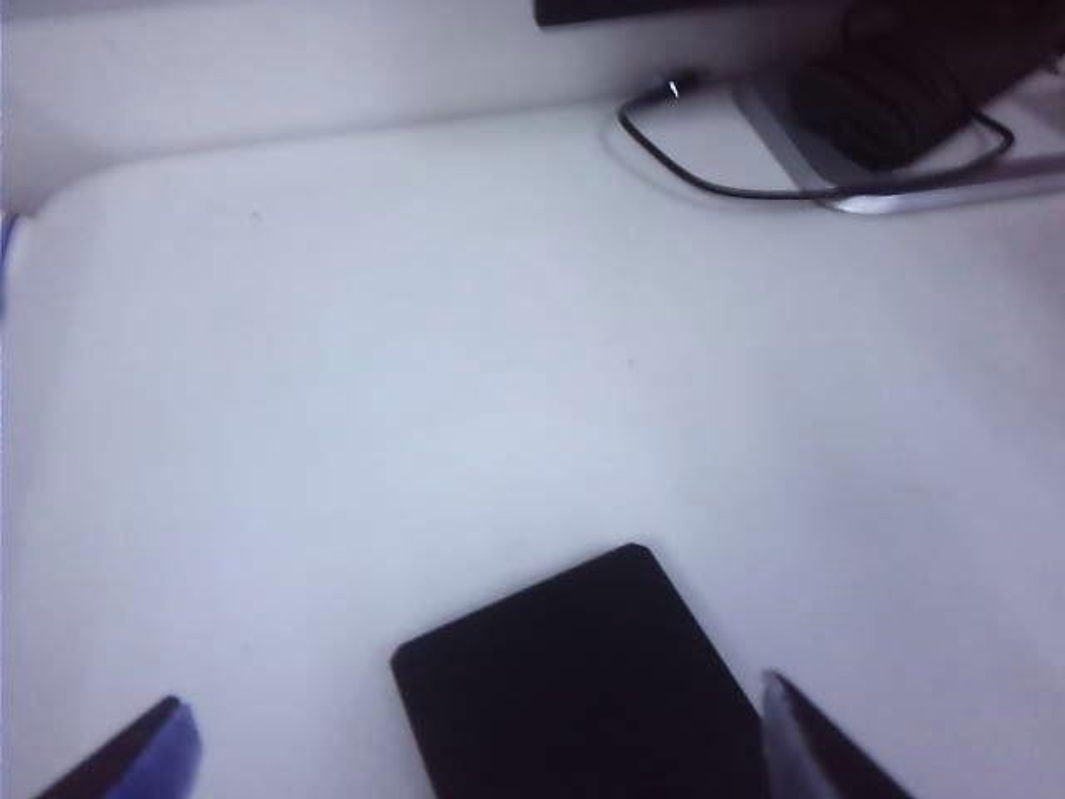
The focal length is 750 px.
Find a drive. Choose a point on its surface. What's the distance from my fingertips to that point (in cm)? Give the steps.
Where the fingertips would meet: pixel (472, 704), depth ≈ 9.5 cm
Drive: pixel (574, 693), depth ≈ 19.8 cm
Forward = object depth - fingertip depth = 19.8 - 9.5 = 10.3 cm
Right of the fingertips ≈ 1.7 cm
Down from the fingertips ≈ 3.8 cm
Total distance = sqrt(forward^2 + right^2 + down^2) = sqrt(10.3^2 + 1.7^2 + 3.8^2) = 11.1 cm
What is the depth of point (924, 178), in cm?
35.9
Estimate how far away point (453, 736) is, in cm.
19.2
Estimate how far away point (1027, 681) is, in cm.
20.9
